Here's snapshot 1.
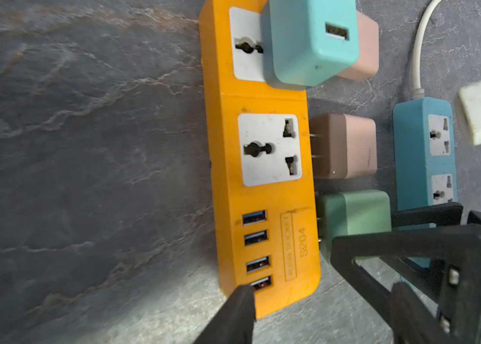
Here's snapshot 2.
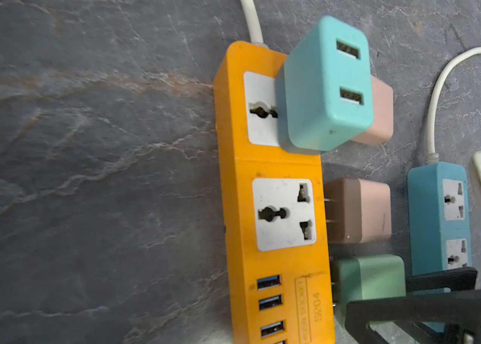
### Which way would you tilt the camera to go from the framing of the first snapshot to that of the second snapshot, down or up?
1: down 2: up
2

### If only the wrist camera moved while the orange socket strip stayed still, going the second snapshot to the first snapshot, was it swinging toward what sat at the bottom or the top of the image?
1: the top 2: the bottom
2

